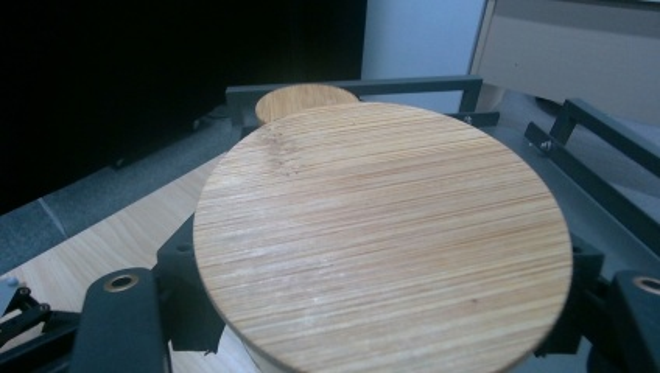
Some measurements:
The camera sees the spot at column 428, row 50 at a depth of 1447 mm.
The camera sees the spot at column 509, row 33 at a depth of 1285 mm.
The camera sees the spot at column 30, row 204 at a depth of 1364 mm.
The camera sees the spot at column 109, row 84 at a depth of 1300 mm.
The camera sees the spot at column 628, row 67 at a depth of 1167 mm.
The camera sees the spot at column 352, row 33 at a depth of 1503 mm.
